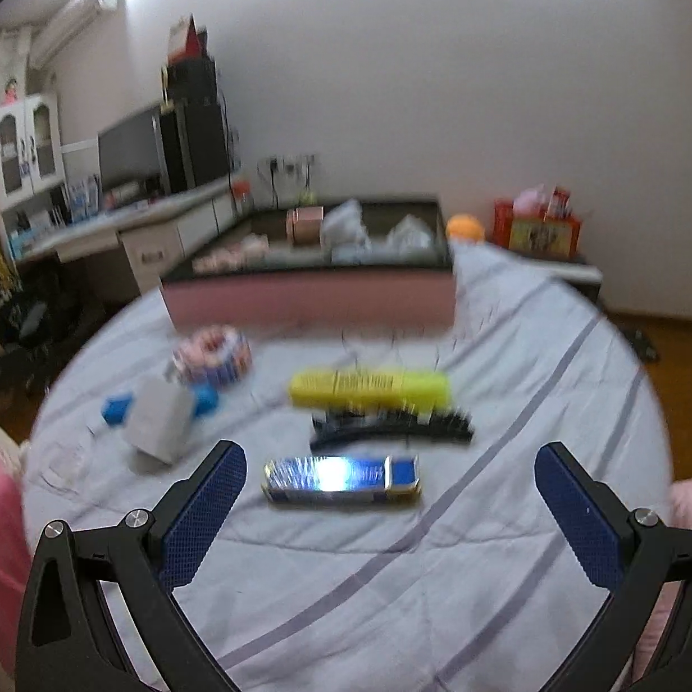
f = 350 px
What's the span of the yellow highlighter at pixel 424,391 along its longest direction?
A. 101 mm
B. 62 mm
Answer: A
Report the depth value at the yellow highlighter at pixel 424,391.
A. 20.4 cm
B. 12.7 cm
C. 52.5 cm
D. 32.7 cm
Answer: A
